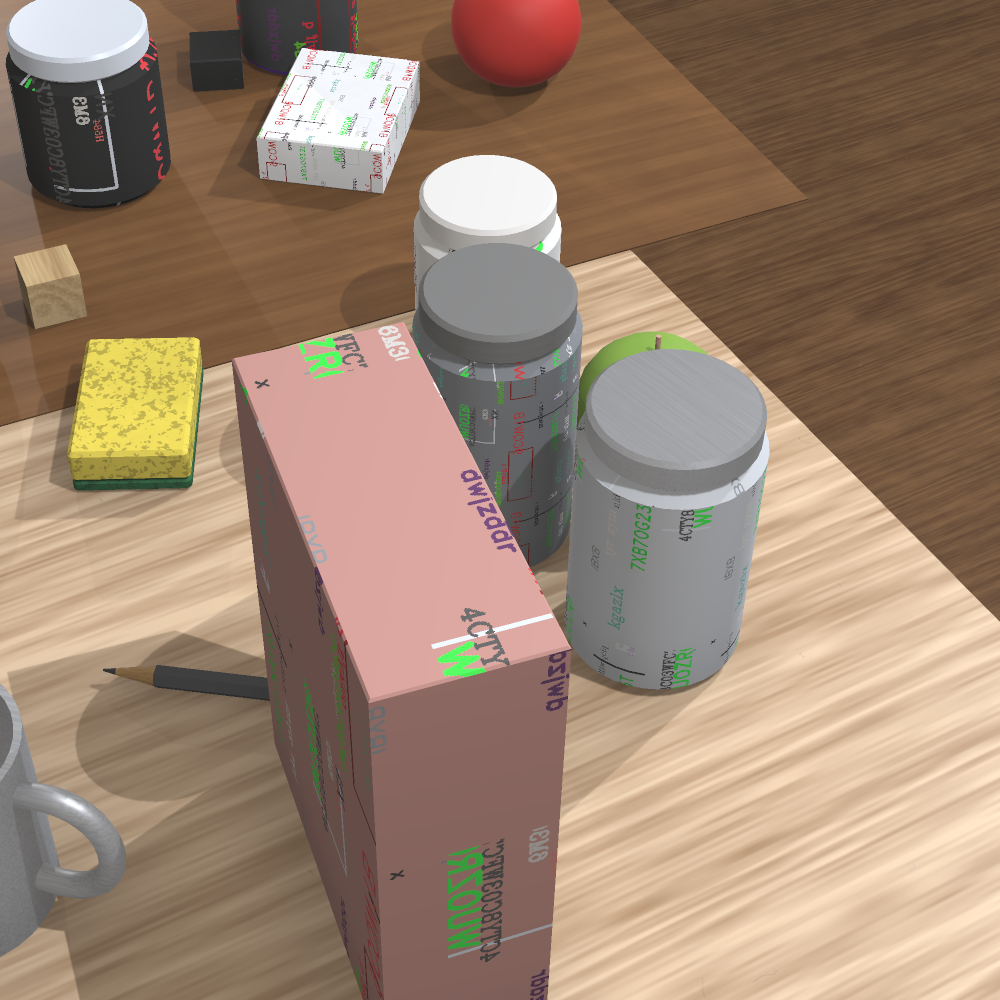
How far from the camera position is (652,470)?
685 mm

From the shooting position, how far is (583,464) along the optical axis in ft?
2.330

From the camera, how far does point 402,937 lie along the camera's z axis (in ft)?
1.935

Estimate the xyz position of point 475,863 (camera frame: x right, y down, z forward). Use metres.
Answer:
(-0.008, 0.115, 0.575)

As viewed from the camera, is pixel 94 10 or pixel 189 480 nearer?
pixel 189 480

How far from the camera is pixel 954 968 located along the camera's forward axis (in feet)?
2.237

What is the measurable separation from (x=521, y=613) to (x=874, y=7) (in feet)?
8.813

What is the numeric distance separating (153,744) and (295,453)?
22.7 cm

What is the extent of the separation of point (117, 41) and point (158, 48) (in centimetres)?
18.3

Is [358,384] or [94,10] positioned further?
[94,10]

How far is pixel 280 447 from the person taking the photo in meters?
0.574

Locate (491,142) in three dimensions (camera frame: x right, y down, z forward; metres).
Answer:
(-0.005, -0.211, 1.070)

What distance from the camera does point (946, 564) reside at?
209.3 cm

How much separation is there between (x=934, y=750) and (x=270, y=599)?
0.290 meters

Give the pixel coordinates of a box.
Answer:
(339, 120)

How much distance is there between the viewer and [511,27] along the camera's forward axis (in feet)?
3.480

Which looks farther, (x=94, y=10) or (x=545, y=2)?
(x=545, y=2)

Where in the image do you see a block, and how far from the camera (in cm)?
[50,286], 92.6 cm

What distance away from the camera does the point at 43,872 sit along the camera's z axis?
0.674m
